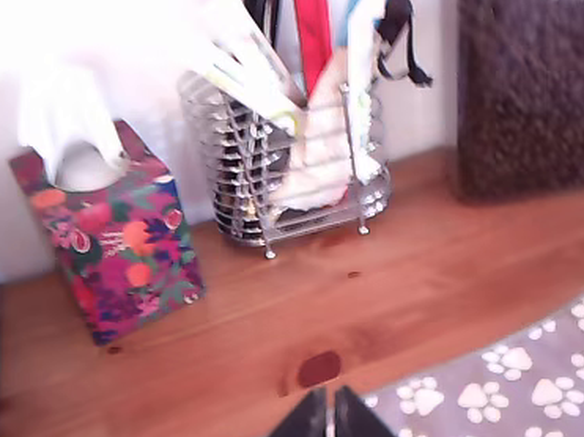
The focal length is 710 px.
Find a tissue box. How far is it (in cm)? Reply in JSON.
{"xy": [121, 239], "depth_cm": 51.5}
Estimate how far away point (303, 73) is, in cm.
53.3
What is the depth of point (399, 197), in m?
0.665
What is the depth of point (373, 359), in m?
0.513
